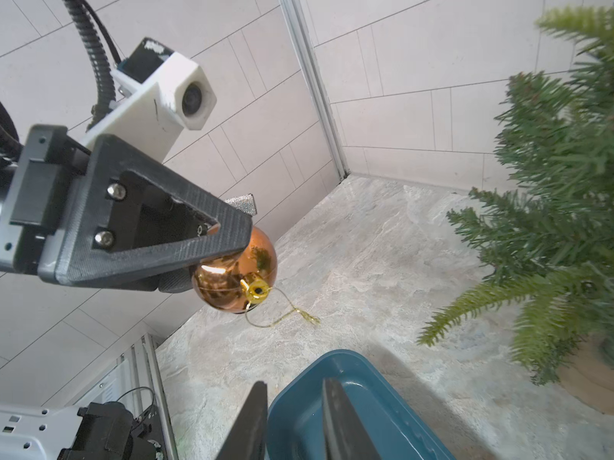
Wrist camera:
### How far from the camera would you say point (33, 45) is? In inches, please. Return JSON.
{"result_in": 17}

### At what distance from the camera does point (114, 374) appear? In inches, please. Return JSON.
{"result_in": 24}

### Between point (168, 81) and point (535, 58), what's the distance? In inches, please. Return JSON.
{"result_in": 20}

